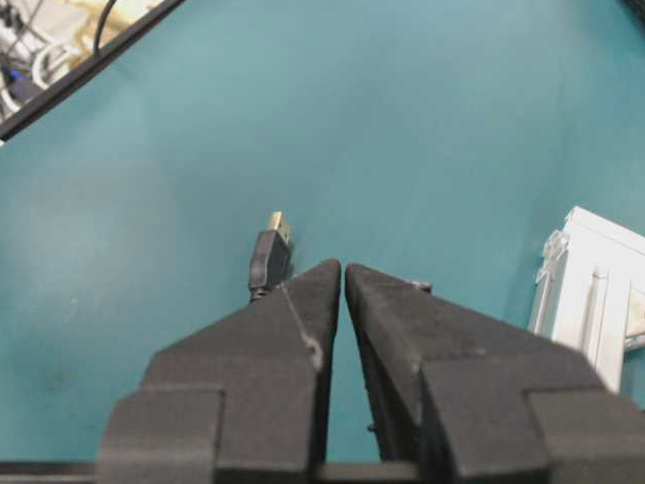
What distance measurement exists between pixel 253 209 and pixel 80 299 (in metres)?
0.083

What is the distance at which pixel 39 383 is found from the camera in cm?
21.8

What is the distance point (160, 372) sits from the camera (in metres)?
0.084

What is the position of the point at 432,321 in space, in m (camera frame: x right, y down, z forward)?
(0.018, 0.013, 0.106)

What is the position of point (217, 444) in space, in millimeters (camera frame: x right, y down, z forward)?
(-12, 24, 77)

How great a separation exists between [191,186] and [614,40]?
32.1 centimetres

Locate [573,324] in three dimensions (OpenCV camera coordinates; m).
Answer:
(0.101, 0.033, 0.266)

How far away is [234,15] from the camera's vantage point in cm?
36.7

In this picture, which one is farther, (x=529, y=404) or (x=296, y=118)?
(x=296, y=118)

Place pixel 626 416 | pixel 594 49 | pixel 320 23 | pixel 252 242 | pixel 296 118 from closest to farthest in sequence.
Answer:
pixel 626 416, pixel 252 242, pixel 296 118, pixel 320 23, pixel 594 49

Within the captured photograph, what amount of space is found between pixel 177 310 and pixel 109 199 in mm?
61

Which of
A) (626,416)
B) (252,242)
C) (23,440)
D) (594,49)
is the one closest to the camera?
(626,416)

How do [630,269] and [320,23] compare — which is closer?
[630,269]

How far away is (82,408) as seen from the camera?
21.6cm

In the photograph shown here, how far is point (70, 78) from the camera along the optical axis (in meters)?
0.304

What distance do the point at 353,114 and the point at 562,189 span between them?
0.372 ft

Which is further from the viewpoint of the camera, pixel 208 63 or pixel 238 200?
pixel 208 63

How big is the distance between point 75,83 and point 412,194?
0.166 m

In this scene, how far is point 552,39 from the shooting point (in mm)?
431

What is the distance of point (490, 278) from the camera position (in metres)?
0.294

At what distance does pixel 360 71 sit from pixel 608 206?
5.82 inches

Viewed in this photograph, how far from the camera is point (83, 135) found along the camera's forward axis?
0.291 m

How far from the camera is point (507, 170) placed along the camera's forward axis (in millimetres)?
339
